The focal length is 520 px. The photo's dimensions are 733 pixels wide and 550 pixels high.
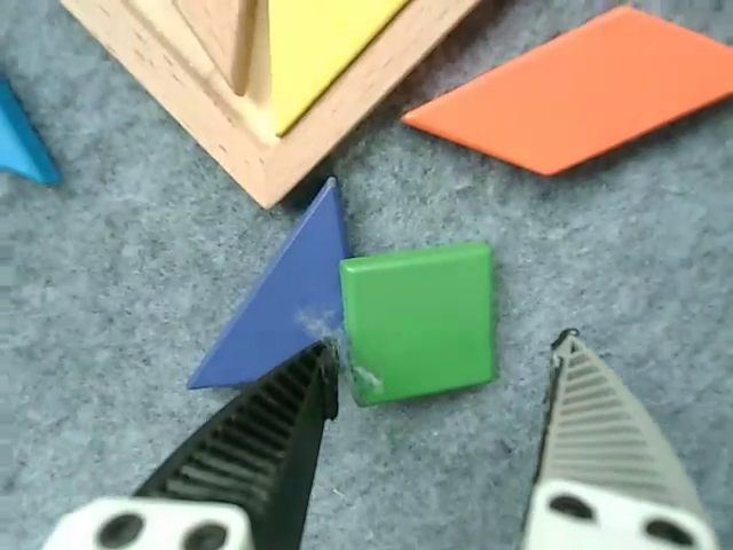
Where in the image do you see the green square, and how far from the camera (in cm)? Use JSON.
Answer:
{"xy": [418, 321], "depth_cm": 12.1}

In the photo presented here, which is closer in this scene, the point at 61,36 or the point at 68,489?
the point at 61,36

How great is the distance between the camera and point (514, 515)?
148 millimetres

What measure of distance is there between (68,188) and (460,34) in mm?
103

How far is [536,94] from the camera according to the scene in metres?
0.11

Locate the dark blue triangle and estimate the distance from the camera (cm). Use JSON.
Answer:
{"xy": [286, 304], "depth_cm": 12.7}

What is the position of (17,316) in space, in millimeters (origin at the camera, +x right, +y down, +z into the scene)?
(-96, 11, 143)

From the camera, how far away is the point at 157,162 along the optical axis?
0.13m

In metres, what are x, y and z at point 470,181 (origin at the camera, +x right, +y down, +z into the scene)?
(0.025, -0.022, 0.124)

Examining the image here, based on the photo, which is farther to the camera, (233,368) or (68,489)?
(68,489)

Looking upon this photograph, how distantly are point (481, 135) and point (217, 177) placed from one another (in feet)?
0.21

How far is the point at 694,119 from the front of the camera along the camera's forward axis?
11.6 cm

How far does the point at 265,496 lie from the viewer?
0.08 metres

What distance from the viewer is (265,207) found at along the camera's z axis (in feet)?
0.40

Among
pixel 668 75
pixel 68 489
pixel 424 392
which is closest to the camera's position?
pixel 668 75

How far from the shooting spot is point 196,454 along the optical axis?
0.09 m

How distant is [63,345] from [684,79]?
165 mm

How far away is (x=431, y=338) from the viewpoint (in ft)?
0.40

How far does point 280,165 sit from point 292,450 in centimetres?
6.2
